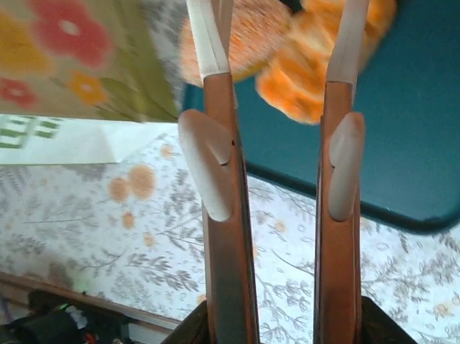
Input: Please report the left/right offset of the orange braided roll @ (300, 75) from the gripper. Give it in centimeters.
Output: 1.2 cm right
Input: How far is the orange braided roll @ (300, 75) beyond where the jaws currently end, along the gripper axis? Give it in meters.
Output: about 0.186 m
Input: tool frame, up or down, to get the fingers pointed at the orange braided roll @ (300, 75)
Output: up
